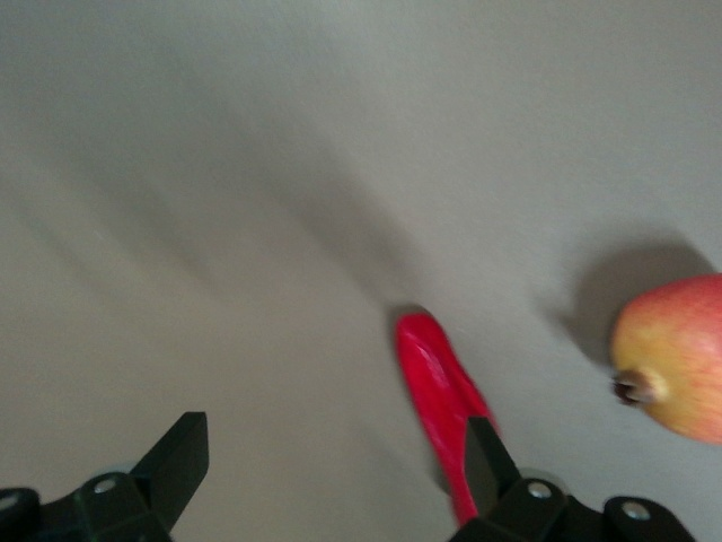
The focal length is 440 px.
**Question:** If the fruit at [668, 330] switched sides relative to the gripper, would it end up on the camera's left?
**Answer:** Yes

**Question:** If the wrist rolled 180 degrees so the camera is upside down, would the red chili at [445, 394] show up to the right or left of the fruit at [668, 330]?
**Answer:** Right

